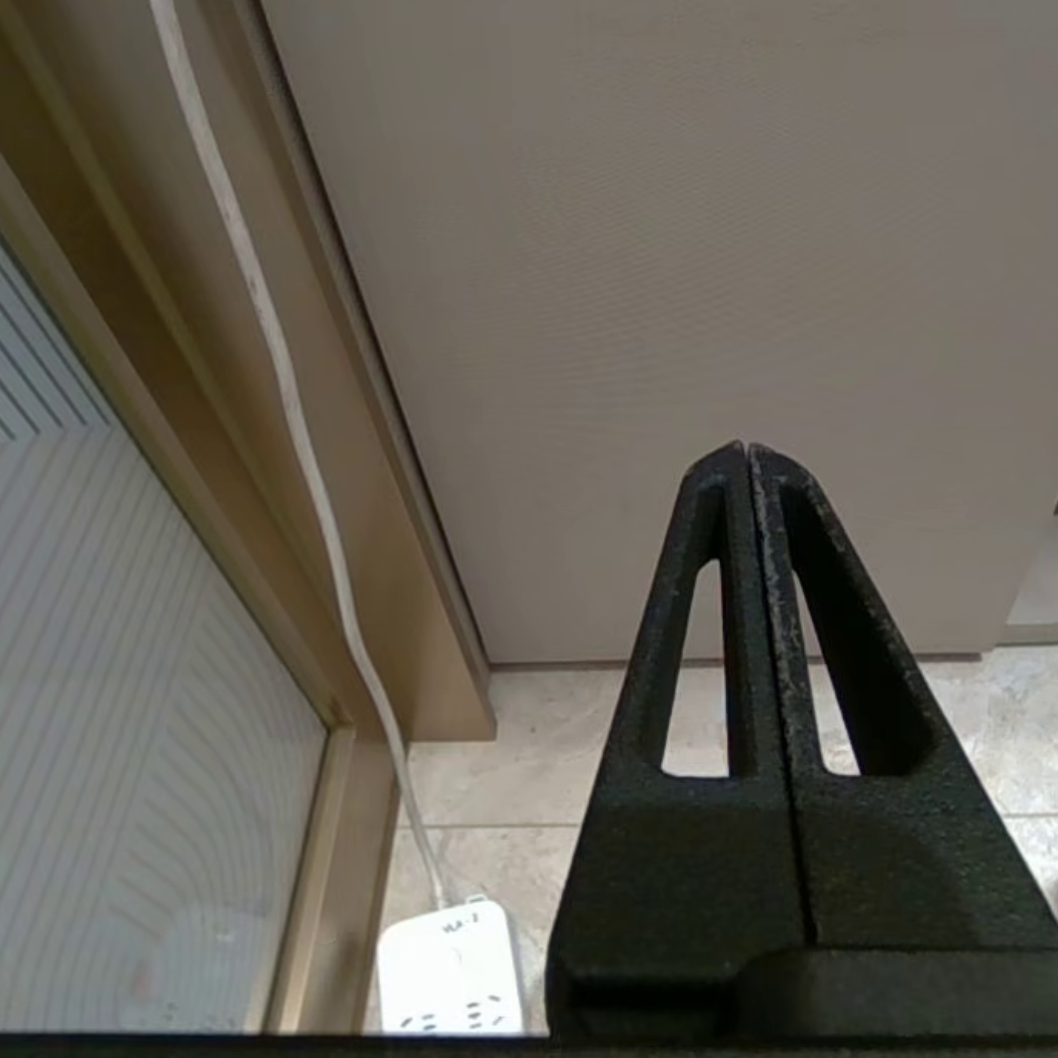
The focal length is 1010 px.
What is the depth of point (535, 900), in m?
0.74
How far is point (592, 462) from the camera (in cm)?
63.0
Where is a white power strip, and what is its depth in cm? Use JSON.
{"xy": [451, 994], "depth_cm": 67.5}
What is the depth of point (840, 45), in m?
0.41
